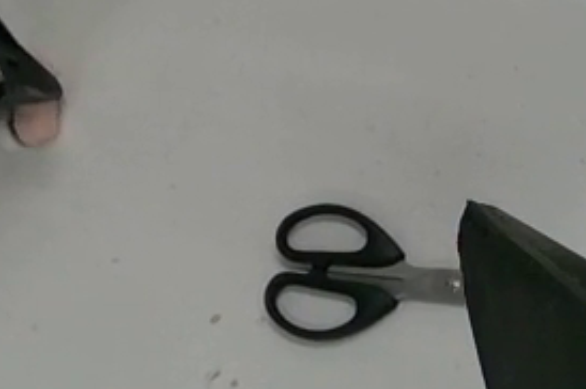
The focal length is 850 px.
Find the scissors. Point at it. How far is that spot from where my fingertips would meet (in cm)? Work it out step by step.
Where the fingertips would meet: pixel (216, 228), depth ≈ 14.9 cm
Scissors: pixel (373, 274), depth ≈ 38.3 cm
Forward = object depth - fingertip depth = 38.3 - 14.9 = 23.4 cm
Right of the fingertips ≈ 6.3 cm
Down from the fingertips ≈ 5.1 cm
Distance = √(forward² + right² + down²) = √(23.4² + 6.3² + 5.1²) = 24.8 cm
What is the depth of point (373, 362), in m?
0.369
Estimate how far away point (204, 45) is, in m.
0.487
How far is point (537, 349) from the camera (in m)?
0.110
